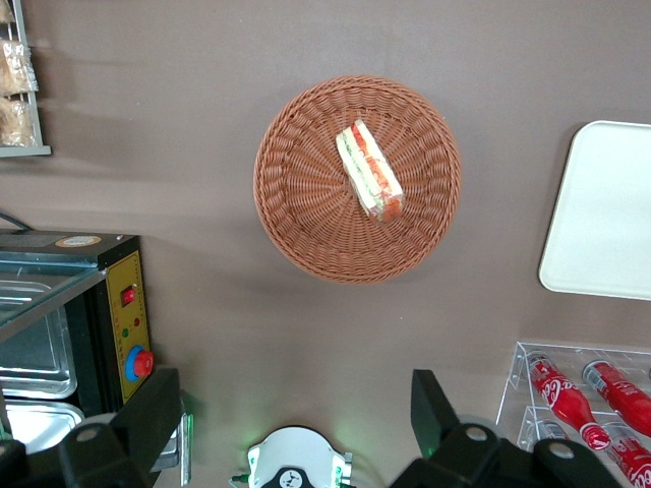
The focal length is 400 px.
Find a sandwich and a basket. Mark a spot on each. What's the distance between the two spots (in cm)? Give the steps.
Sandwich: pixel (369, 171), depth ~ 50.8 cm
Basket: pixel (295, 203), depth ~ 61.3 cm
Difference in the image plane ~ 10.8 cm
Depth difference = 61.3 - 50.8 = 10.5 cm
Total distance = sqrt(difference in the image plane**2 + depth difference**2) = sqrt(10.8**2 + 10.5**2) = 15.1 cm
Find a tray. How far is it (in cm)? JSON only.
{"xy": [605, 214], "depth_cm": 60.5}
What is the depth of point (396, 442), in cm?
75.2
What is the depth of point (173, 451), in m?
0.686
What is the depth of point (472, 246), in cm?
63.3
